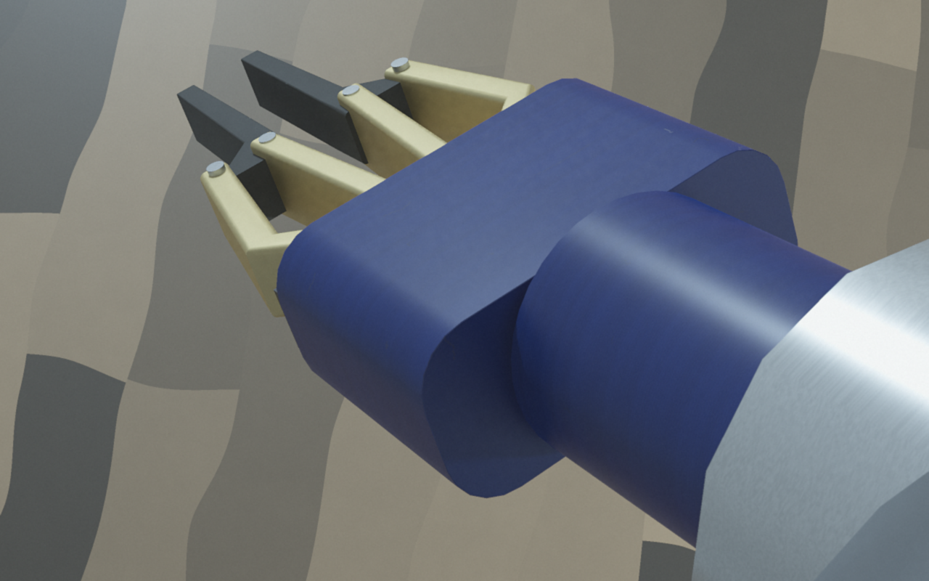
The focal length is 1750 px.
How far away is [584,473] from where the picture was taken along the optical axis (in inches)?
32.78

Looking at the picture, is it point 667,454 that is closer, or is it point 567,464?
point 667,454

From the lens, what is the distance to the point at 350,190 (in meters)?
0.40

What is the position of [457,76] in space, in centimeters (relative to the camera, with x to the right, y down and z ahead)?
(-0.2, -5.2, 43.0)

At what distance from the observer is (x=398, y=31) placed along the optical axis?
2.946ft

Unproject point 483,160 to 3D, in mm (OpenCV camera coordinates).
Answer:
(4, -27, 368)

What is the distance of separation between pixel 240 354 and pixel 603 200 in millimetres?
527

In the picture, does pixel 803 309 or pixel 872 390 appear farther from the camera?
pixel 803 309

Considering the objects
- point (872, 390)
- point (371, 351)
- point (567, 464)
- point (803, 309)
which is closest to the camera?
point (872, 390)

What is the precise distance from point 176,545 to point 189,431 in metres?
0.05

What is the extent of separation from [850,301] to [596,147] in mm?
110

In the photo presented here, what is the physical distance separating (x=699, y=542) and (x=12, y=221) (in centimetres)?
66.1

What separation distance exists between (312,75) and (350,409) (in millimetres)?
396

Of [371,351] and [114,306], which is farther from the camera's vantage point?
[114,306]

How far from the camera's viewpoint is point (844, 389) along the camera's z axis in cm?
24.6

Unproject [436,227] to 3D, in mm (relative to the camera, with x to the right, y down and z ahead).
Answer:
(-6, -13, 351)

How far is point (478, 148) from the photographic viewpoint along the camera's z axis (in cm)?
37.3

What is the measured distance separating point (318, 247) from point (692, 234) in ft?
0.28

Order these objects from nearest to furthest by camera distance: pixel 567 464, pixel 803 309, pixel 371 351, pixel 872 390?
pixel 872 390 < pixel 803 309 < pixel 371 351 < pixel 567 464

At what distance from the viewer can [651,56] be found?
895mm

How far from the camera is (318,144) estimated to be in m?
0.88

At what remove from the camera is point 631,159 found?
0.35 meters

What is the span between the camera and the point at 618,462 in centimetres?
30.3
